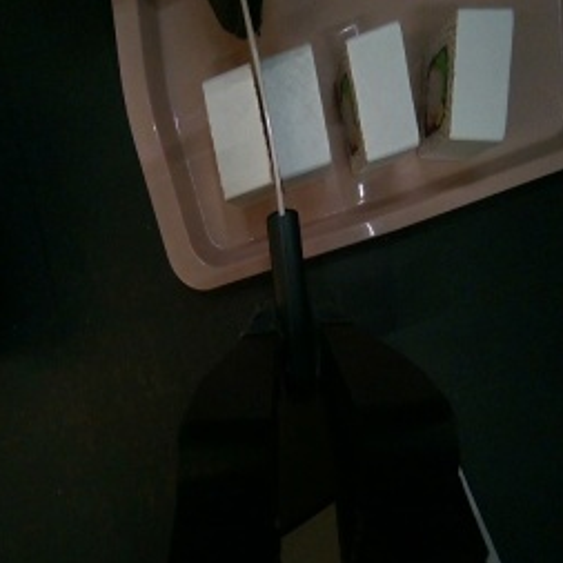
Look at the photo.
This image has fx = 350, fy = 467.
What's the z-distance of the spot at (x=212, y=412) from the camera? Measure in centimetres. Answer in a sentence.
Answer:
The spot at (x=212, y=412) appears at a camera distance of 7.6 centimetres.
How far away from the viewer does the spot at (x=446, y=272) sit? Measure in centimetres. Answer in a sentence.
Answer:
Seen from the camera, the spot at (x=446, y=272) lies at a depth of 18.3 centimetres.
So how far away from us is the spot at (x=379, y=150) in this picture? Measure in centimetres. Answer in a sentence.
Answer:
The range from the camera to the spot at (x=379, y=150) is 14.7 centimetres.
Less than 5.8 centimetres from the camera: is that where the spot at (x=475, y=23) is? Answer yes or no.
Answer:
No.
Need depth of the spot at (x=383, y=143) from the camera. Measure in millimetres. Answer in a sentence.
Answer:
Looking through the camera, the spot at (x=383, y=143) is about 147 millimetres away.
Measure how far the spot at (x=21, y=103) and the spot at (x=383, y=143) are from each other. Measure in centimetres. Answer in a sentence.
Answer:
Taking depth into account, the spot at (x=21, y=103) and the spot at (x=383, y=143) are 19.6 centimetres apart.
